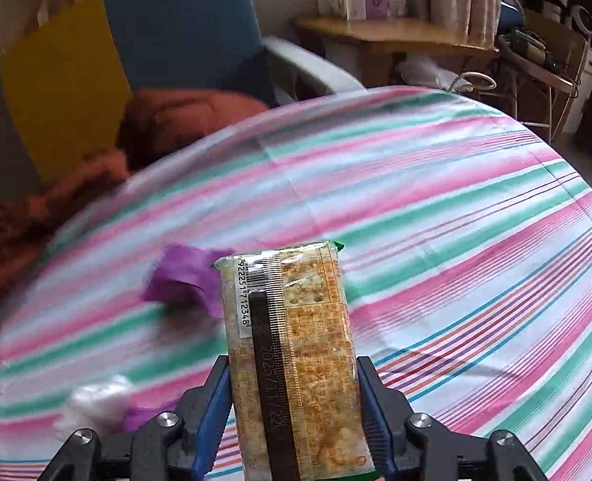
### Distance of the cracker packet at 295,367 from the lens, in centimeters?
The estimated depth of the cracker packet at 295,367 from the camera is 9.7 centimeters.

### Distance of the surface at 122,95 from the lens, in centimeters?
The estimated depth of the surface at 122,95 from the camera is 65.9 centimeters.

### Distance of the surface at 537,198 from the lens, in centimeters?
The estimated depth of the surface at 537,198 from the camera is 26.6 centimeters.

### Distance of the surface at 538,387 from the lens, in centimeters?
The estimated depth of the surface at 538,387 from the camera is 14.6 centimeters.

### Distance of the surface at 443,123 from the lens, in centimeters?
The estimated depth of the surface at 443,123 from the camera is 36.2 centimeters.

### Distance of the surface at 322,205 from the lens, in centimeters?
The estimated depth of the surface at 322,205 from the camera is 27.4 centimeters.

